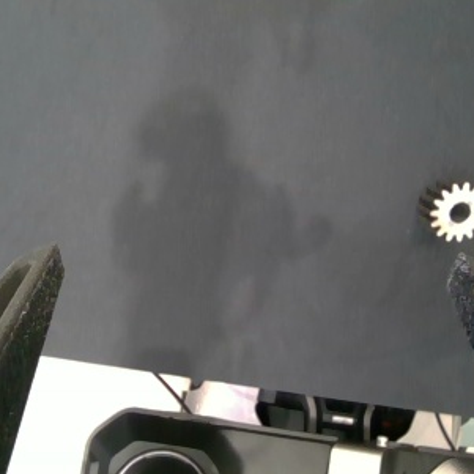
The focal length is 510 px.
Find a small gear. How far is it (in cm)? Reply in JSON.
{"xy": [454, 205], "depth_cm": 36.2}
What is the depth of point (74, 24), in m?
0.338
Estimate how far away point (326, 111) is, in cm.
35.7
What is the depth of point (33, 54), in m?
0.343
